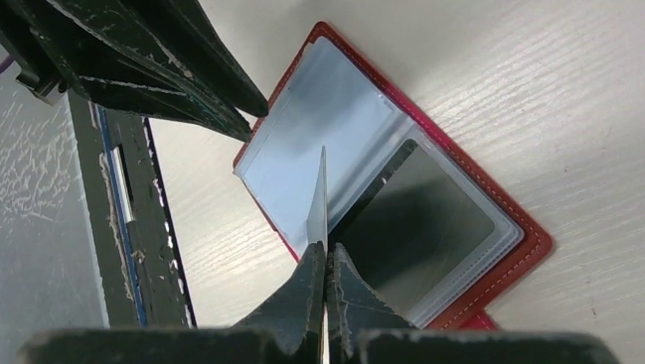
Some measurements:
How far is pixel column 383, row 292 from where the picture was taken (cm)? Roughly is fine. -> 19
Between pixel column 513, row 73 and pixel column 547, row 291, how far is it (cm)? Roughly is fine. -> 9
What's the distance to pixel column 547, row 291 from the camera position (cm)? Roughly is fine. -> 16
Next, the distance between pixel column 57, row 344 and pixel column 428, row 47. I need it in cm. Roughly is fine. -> 19
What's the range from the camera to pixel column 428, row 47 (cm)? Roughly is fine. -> 19
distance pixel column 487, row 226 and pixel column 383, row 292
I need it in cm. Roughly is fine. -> 6
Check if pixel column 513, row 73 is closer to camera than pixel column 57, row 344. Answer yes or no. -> no
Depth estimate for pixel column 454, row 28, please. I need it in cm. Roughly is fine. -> 19
